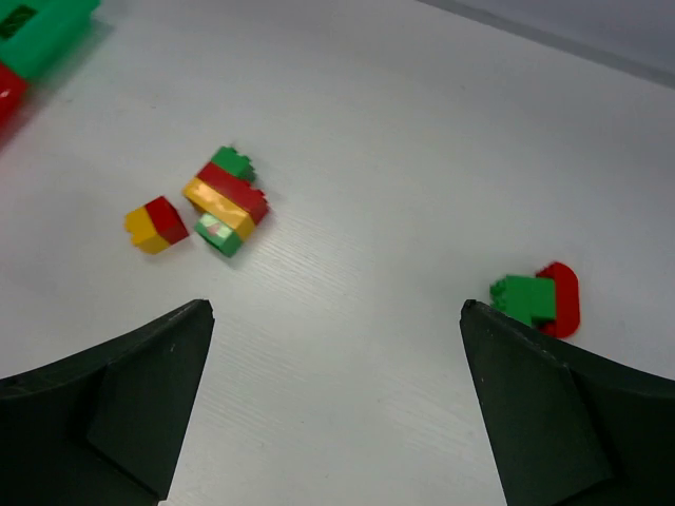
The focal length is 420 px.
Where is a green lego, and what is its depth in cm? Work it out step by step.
Pixel: (209, 227)
Edge pixels: (199, 219), (237, 249)
Apparent size = sqrt((237 - 199)**2 + (249 - 219)**2) = 48 px
True size ~ 4.1 cm
Distance from the camera = focal length * true size / apparent size = 420 * 4.1 / 48 = 35.9 cm
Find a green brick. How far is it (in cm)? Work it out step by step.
Pixel: (235, 163)
Edge pixels: (218, 152), (254, 175)
Apparent size = sqrt((254 - 218)**2 + (175 - 152)**2) = 43 px
True size ~ 3.8 cm
Distance from the camera = focal length * true size / apparent size = 420 * 3.8 / 43 = 37.1 cm
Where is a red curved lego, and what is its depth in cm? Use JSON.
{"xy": [567, 308], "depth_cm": 31.9}
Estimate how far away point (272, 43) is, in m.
0.453
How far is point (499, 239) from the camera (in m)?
0.372
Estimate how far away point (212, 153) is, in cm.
41.0
